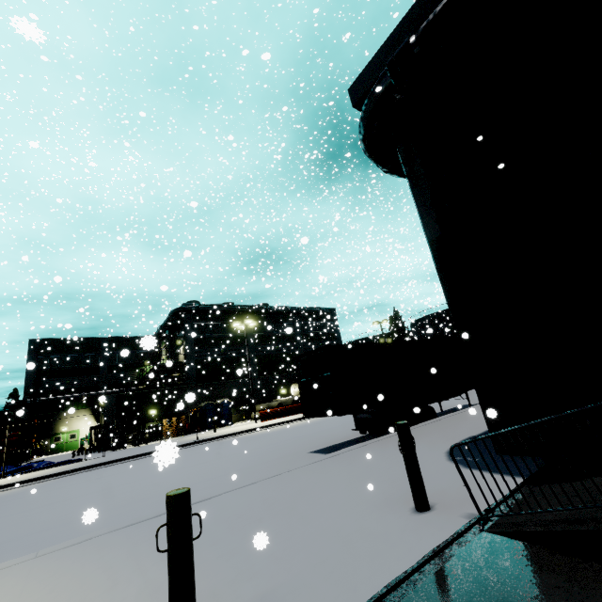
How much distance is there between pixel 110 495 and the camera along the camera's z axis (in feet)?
32.7

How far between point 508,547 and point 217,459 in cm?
1260

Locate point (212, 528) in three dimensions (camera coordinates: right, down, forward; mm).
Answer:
(-1450, 3706, 4910)

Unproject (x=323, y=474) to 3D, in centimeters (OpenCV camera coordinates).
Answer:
(51, 400, 695)

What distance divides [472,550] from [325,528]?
1834 millimetres

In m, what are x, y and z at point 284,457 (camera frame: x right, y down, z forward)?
(-0.61, 5.82, 11.19)

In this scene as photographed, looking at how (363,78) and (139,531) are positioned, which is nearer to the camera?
(139,531)

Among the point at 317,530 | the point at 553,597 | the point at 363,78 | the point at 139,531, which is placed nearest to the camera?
the point at 553,597

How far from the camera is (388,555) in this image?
3283 millimetres

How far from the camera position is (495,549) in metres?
3.18

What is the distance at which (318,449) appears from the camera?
11.7m

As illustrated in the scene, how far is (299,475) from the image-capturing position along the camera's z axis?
23.7 ft

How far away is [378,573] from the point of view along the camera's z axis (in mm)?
2996

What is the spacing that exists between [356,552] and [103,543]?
4.45 metres

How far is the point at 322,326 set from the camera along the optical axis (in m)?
49.0

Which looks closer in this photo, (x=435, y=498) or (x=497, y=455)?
(x=435, y=498)

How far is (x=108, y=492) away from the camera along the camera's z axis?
1046cm

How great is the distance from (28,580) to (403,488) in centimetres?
567

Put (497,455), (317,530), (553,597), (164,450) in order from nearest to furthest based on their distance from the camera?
(164,450) < (553,597) < (317,530) < (497,455)

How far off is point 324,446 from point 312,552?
8937 millimetres

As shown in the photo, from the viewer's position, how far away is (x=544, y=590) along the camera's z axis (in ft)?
8.28

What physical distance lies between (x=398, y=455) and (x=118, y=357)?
48.8 metres
